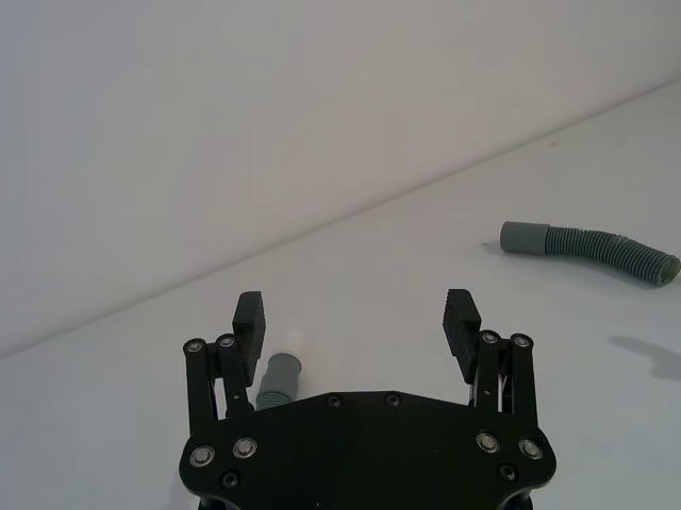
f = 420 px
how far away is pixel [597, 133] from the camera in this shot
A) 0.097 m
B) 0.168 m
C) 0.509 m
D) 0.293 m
C) 0.509 m
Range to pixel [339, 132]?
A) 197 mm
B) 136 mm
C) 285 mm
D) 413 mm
D) 413 mm
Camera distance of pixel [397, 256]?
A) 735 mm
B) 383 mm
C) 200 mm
B) 383 mm
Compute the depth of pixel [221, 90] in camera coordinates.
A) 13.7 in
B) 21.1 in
A) 13.7 in
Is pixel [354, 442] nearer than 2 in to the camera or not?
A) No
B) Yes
A) No
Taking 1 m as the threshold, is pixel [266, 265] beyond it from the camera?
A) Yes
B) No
B) No
